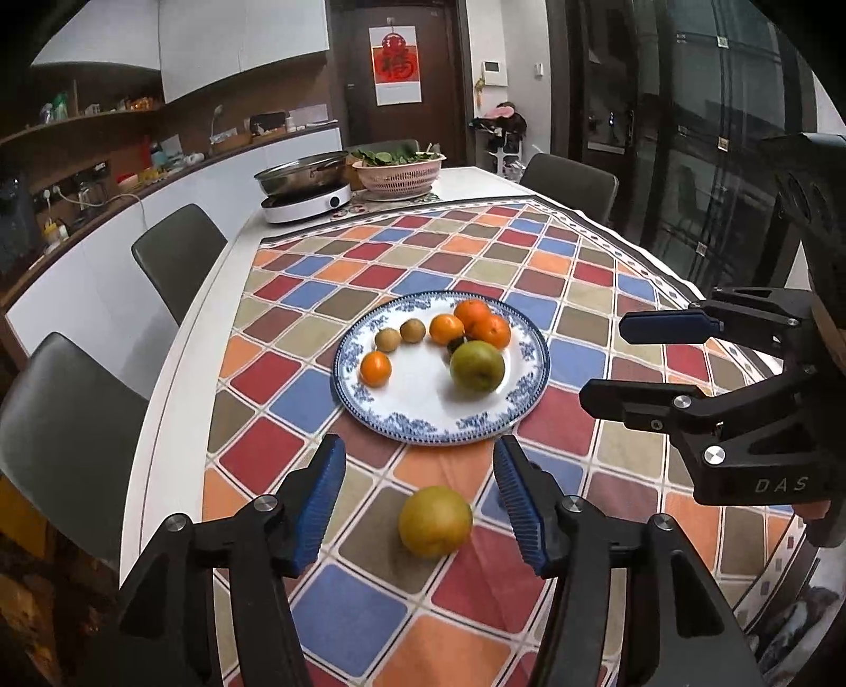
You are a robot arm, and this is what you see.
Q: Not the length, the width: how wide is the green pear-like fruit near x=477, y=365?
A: Roughly 1.9 inches.
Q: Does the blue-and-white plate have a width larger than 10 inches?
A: No.
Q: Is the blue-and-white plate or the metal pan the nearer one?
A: The blue-and-white plate.
